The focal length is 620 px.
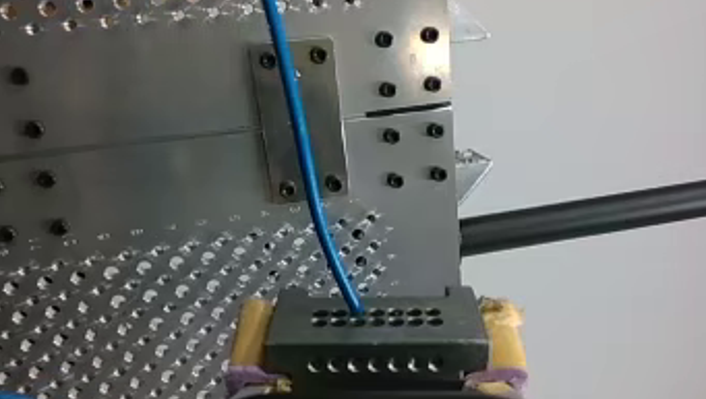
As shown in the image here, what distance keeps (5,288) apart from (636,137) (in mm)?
555

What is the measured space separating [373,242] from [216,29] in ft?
0.55

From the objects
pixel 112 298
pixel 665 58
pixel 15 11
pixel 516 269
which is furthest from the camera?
pixel 665 58

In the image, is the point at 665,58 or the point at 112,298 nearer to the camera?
the point at 112,298

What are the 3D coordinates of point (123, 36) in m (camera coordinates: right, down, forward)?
(-0.132, -0.094, 0.369)

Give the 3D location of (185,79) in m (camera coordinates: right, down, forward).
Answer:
(-0.100, -0.071, 0.380)

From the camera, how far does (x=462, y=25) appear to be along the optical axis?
1.354 feet

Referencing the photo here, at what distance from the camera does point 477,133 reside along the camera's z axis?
0.55 meters

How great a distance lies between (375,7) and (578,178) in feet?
1.01

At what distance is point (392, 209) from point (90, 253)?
0.639 feet

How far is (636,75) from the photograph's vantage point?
1.952 ft

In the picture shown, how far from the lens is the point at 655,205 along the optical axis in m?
0.49

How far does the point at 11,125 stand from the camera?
1.214ft

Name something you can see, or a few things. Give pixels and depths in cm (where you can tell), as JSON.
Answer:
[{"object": "perforated table", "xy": [85, 307], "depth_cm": 40.7}, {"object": "small screwed plate", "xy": [330, 120], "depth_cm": 39.5}, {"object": "black connector", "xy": [375, 335]}]

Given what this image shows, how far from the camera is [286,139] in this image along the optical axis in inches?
15.52

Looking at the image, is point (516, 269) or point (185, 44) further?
point (516, 269)

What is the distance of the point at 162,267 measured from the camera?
40.5 centimetres

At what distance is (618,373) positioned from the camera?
0.58 metres
